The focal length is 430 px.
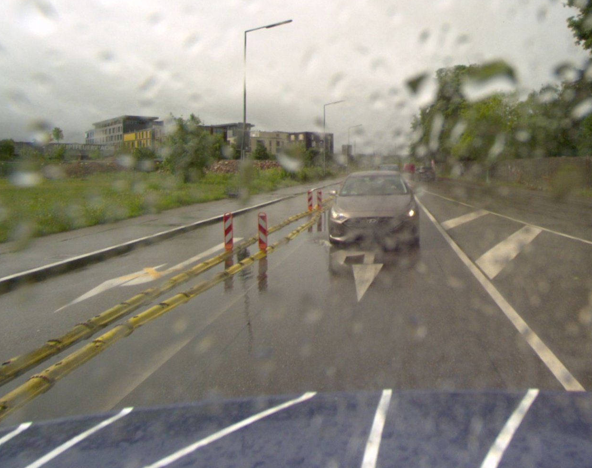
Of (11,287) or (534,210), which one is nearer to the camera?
(11,287)

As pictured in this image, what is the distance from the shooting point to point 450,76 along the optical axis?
145 feet

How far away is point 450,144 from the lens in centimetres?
3792

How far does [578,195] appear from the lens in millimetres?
19948

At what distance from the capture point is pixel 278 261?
8.11 meters

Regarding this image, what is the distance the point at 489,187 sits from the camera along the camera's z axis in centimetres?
2890

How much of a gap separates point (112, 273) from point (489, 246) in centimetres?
688

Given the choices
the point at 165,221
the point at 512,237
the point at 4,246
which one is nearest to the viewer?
the point at 512,237

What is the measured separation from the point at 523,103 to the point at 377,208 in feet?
110

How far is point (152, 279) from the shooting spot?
751 centimetres

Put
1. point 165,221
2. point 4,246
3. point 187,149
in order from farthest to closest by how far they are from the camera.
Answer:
point 187,149
point 165,221
point 4,246

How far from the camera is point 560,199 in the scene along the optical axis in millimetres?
18140

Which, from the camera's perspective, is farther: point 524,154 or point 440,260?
point 524,154

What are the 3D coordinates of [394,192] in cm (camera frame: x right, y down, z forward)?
(235, -95, 969)

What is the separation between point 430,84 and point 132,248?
5500 cm

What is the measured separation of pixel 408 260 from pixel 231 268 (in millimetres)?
3140

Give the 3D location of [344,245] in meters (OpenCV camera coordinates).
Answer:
(0.95, 0.20, 7.89)

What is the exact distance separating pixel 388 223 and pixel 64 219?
28.9ft

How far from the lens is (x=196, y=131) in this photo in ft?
108

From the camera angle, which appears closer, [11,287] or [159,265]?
[11,287]

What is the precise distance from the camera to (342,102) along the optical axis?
46690 millimetres

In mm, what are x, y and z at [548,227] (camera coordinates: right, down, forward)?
(6903, -103, 10731)

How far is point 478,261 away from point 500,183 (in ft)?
95.9
